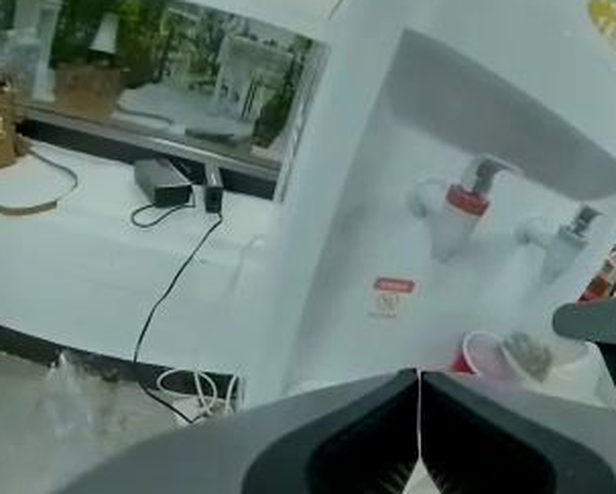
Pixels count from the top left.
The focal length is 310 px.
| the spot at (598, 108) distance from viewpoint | 12.7 cm |
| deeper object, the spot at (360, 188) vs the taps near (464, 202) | the spot at (360, 188) |
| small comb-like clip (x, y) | not visible |
